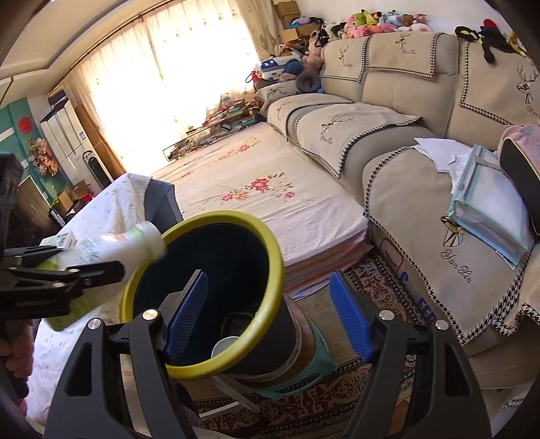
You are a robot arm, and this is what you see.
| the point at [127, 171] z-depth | 243 cm |
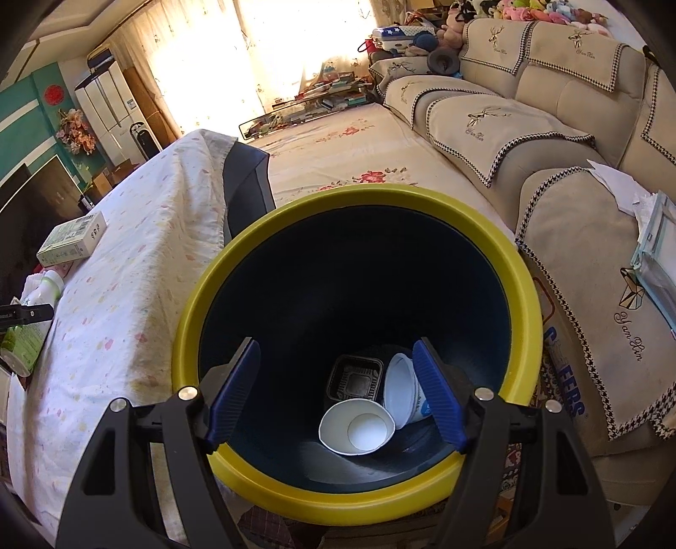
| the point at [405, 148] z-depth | 120 cm |
